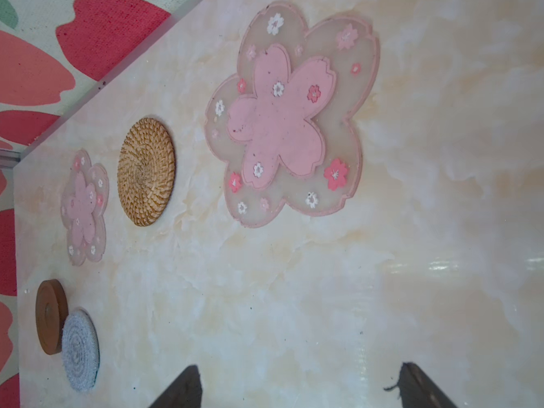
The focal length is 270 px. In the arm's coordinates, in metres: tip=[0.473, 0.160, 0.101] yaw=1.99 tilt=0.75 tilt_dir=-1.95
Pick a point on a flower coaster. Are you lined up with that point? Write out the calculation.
Flower coaster: at (280, 131)
Going straight down, the gripper lands at: (373, 318)
Error right in the picture ≈ -0.065 m
Error up in the picture ≈ 0.119 m
Picture right, in the arm's axes = (cos(yaw), sin(yaw)) = (cos(1.99), sin(1.99)) = (-0.407, 0.913)
Picture up, in the arm's axes = (-sin(yaw), cos(yaw)) = (-0.913, -0.407)
Move = error right * picture right + error up * picture up = -0.065 * (-0.407, 0.913) + 0.119 * (-0.913, -0.407) = (-0.082, -0.108) m
Goal = tip + move = (0.473, 0.160) + (-0.082, -0.108) = (0.391, 0.052) m
Distance to move = sqrt((-0.082)^2 + (-0.108)^2) = 0.136 m
Lined up (within 0.02 m)? 0.136 >= 0.02, so no
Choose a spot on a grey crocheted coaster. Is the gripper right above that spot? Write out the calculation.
Grey crocheted coaster: at (79, 337)
Going straight down, the gripper lands at: (373, 318)
Error right in the picture ≈ -0.415 m
Error up in the picture ≈ -0.084 m
Picture right, in the arm's axes = (cos(yaw), sin(yaw)) = (cos(1.99), sin(1.99)) = (-0.407, 0.913)
Picture up, in the arm's axes = (-sin(yaw), cos(yaw)) = (-0.913, -0.407)
Move = error right * picture right + error up * picture up = -0.415 * (-0.407, 0.913) + (-0.084) * (-0.913, -0.407) = (0.246, -0.345) m
Goal = tip + move = (0.473, 0.160) + (0.246, -0.345) = (0.719, -0.185) m
Distance to move = sqrt(0.246^2 + (-0.345)^2) = 0.424 m
Lined up (within 0.02 m)? 0.424 >= 0.02, so no
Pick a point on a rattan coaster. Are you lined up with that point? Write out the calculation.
Rattan coaster: at (147, 160)
Going straight down, the gripper lands at: (373, 318)
Error right in the picture ≈ -0.238 m
Error up in the picture ≈ 0.122 m
Picture right, in the arm's axes = (cos(yaw), sin(yaw)) = (cos(1.99), sin(1.99)) = (-0.407, 0.913)
Picture up, in the arm's axes = (-sin(yaw), cos(yaw)) = (-0.913, -0.407)
Move = error right * picture right + error up * picture up = -0.238 * (-0.407, 0.913) + 0.122 * (-0.913, -0.407) = (-0.015, -0.267) m
Goal = tip + move = (0.473, 0.160) + (-0.015, -0.267) = (0.458, -0.107) m
Distance to move = sqrt((-0.015)^2 + (-0.267)^2) = 0.267 m
Lined up (within 0.02 m)? 0.267 >= 0.02, so no
